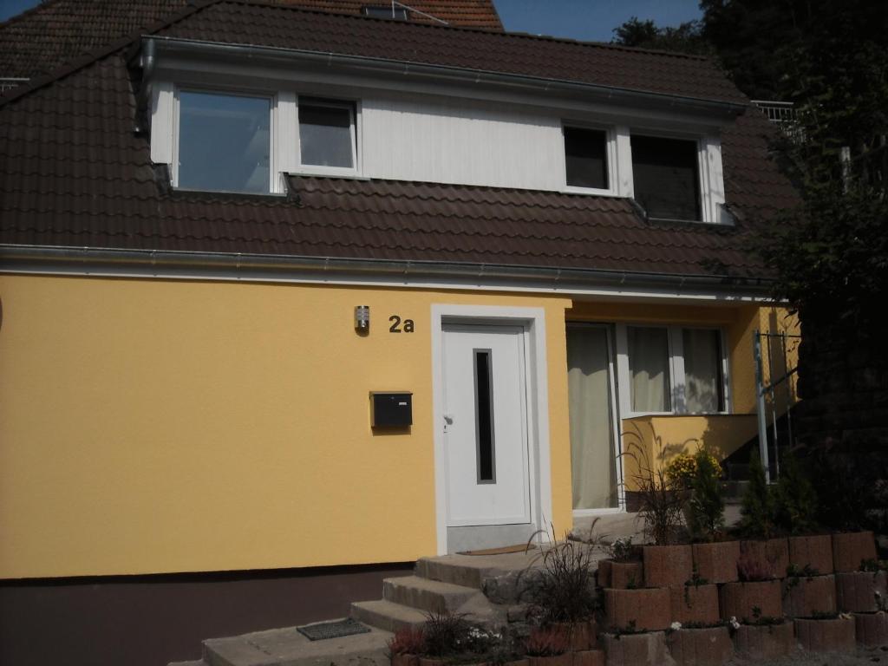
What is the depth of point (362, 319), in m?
8.875
